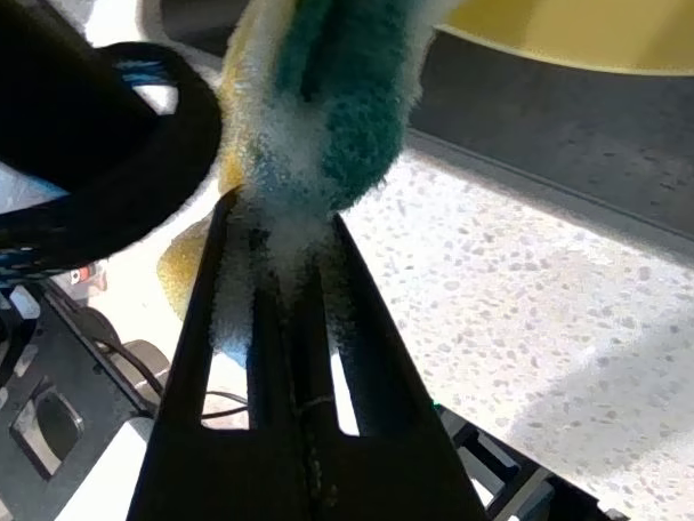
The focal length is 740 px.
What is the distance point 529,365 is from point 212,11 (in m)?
0.23

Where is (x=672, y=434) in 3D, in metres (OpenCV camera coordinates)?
(0.105, 0.057, 0.268)

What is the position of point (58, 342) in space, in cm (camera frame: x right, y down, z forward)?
(-21.2, 6.1, 51.6)

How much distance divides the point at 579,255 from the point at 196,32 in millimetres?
216

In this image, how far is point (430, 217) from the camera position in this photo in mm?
292

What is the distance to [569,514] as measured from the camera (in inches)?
44.48

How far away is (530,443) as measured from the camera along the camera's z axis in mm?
301

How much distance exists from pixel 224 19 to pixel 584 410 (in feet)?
0.83

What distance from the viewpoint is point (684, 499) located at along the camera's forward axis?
0.27 metres

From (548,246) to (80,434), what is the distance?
0.37m

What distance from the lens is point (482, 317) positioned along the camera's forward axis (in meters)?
0.29

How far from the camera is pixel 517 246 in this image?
10.84 inches

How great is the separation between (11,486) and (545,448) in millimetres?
412

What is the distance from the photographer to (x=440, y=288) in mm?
299

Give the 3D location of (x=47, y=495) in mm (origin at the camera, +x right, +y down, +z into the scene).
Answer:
(-219, 173, 511)

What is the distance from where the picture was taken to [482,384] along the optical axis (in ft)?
1.00

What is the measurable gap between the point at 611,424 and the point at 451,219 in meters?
0.09

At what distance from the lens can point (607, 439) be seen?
0.28m
